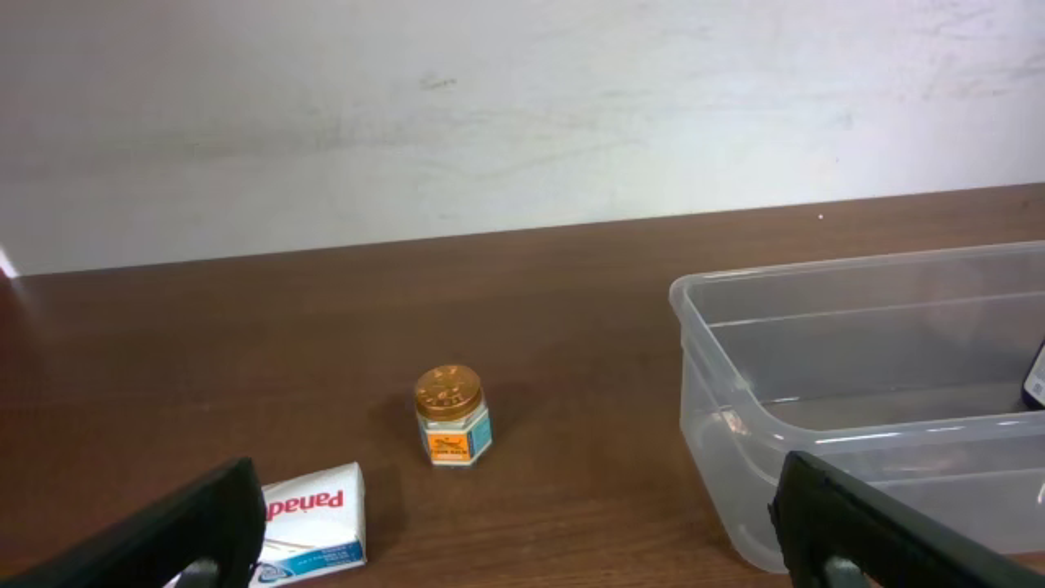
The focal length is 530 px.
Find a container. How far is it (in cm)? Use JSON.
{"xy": [448, 391], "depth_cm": 30.4}
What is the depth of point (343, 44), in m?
0.515
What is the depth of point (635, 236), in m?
0.589
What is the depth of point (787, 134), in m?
0.592
